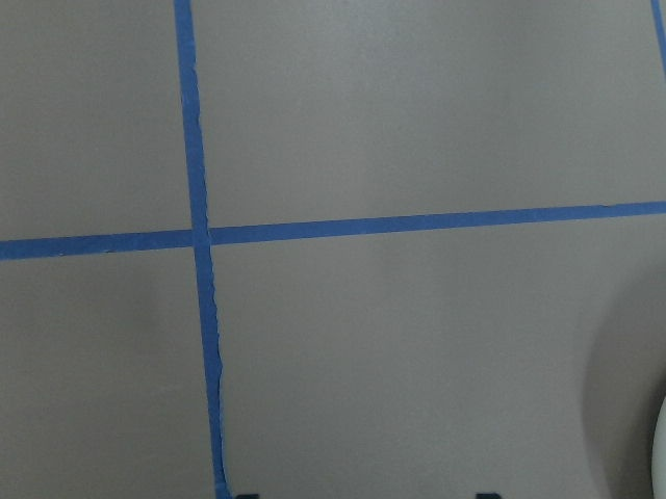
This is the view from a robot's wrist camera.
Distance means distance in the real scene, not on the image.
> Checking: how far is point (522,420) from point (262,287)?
20 centimetres
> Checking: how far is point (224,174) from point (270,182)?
3 centimetres
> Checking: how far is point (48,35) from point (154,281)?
15 centimetres
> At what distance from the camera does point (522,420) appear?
33 centimetres
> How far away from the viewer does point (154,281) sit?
27 centimetres
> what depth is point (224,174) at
28 centimetres
